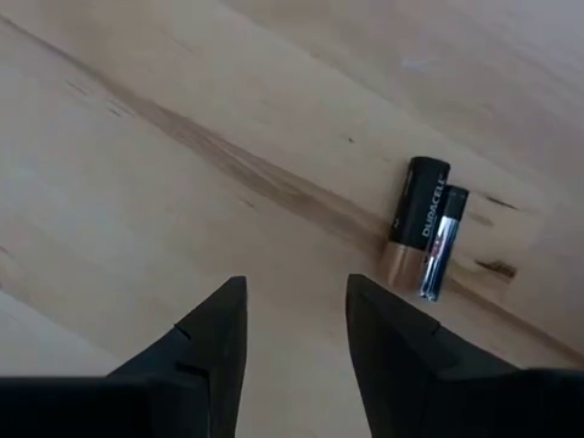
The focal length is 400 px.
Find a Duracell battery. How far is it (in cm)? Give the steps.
Location: (417, 212)
Edges: (394, 218), (436, 230)
Size in the image = √((436 - 394)² + (230 - 218)²) = 44 px
Real size ≈ 1.6 cm
Depth = focal length × real size / size in the image = 400 × 1.6 / 44 = 14.5 cm
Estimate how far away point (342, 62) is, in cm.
14.9
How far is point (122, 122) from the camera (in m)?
0.15
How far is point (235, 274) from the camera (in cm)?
15.2
